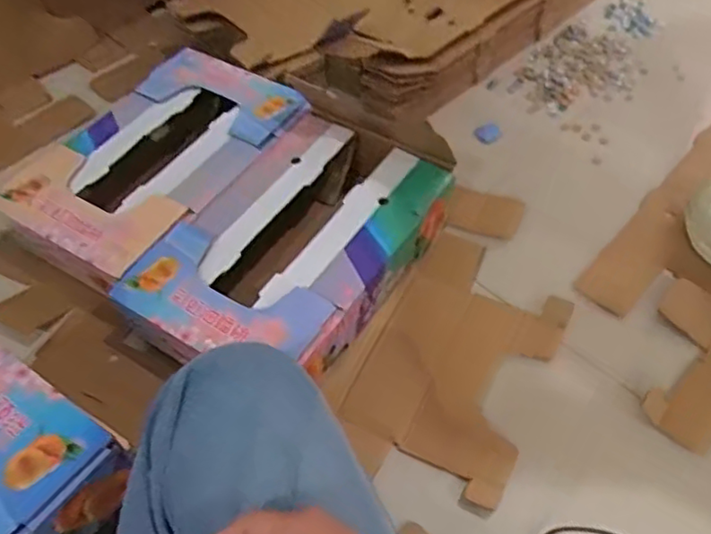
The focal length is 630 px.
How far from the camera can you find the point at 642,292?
82.5 cm

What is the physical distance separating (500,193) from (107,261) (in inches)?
22.02

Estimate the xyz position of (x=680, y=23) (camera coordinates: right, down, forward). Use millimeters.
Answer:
(608, -448, 1192)

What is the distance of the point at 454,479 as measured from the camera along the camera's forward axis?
27.13 inches

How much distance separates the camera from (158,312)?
736 mm

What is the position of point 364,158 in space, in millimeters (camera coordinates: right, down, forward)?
(15, -163, 980)

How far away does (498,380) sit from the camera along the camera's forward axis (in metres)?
0.761

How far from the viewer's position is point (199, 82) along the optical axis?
39.95 inches

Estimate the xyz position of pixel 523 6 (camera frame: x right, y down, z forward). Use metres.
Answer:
(0.297, -0.452, 1.140)

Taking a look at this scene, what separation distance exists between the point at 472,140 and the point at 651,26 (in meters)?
0.471

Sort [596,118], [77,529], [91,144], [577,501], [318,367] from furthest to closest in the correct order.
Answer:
[596,118]
[91,144]
[318,367]
[577,501]
[77,529]

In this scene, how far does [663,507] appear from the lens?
0.629 m

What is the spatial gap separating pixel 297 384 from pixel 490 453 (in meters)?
0.343

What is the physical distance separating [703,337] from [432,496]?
40.7 centimetres

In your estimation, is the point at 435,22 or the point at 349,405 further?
the point at 435,22

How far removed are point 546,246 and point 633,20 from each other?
0.588 metres

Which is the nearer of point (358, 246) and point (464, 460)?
point (464, 460)

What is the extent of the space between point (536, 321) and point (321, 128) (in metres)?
0.416

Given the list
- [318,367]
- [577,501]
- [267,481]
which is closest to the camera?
[267,481]

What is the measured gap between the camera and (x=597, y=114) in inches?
41.58

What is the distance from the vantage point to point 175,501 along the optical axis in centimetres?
43.3

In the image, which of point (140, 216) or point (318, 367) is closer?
point (318, 367)

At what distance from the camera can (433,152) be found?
0.809m
